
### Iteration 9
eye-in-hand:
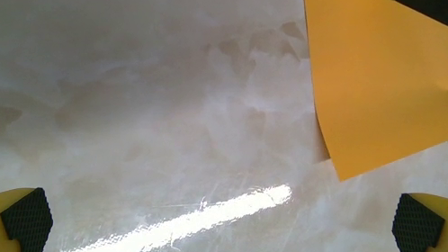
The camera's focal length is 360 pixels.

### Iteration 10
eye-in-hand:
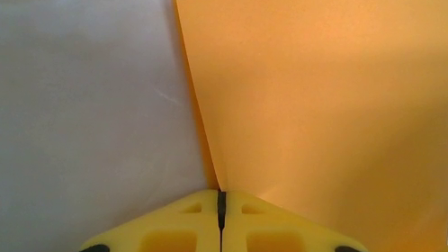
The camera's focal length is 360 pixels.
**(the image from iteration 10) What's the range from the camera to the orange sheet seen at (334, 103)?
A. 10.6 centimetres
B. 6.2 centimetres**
A. 10.6 centimetres


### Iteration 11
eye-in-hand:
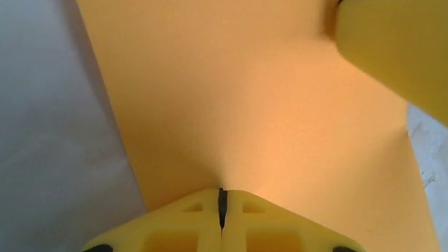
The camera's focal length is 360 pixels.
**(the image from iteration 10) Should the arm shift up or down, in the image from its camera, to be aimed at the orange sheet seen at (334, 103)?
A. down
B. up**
B. up


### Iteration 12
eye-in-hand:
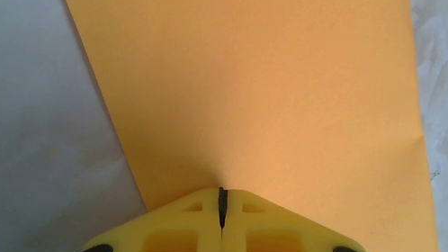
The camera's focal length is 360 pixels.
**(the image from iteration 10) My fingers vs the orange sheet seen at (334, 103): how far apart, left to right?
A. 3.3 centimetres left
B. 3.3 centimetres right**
B. 3.3 centimetres right

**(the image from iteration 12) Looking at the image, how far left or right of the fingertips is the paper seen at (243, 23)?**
0.5 centimetres right

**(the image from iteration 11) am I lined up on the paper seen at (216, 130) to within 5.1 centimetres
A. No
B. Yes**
B. Yes

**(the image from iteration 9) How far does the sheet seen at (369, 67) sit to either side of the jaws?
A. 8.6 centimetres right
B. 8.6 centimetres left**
A. 8.6 centimetres right

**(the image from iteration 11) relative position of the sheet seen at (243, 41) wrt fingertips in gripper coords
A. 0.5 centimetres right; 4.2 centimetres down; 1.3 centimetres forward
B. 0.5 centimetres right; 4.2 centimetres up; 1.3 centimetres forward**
B. 0.5 centimetres right; 4.2 centimetres up; 1.3 centimetres forward

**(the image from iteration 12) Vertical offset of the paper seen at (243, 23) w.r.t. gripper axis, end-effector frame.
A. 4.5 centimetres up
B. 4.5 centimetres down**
A. 4.5 centimetres up

